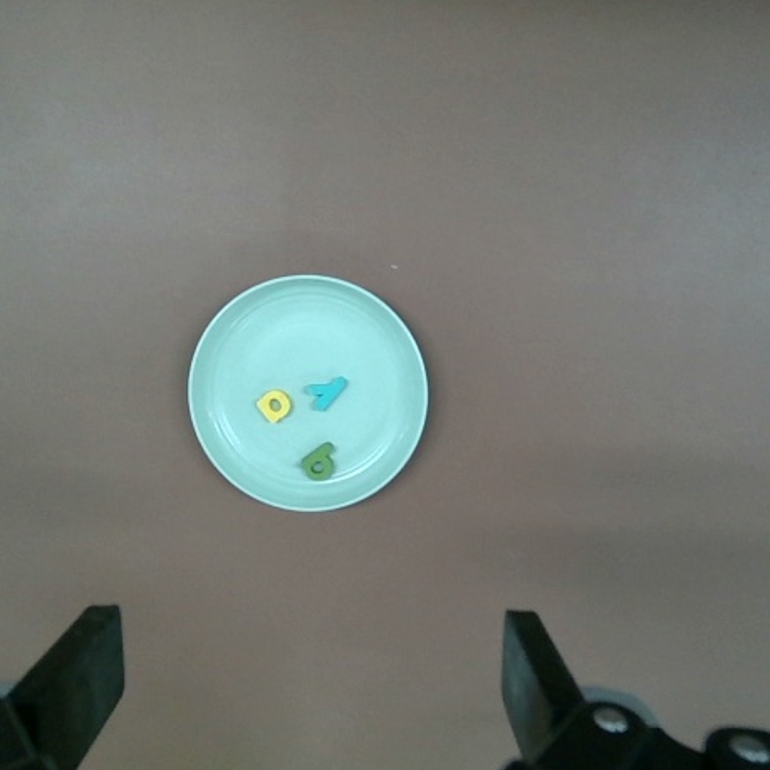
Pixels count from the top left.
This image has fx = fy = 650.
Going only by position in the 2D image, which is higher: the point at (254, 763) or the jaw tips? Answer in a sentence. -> The jaw tips are higher in the 2D image.
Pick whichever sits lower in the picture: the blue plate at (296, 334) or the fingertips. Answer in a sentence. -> The fingertips are lower in the picture.
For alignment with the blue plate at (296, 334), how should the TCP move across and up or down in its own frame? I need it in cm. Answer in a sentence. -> The alignment correction needed for the blue plate at (296, 334) in the tool frame is 4.1 cm to the left and 6.0 cm up.
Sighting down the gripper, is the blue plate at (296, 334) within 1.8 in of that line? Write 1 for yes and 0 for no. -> 0
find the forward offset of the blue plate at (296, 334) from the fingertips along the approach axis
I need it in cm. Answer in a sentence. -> Ignoring sideways offset, the blue plate at (296, 334) is ahead of the fingertips along the gripper's axis by 39.4 cm.
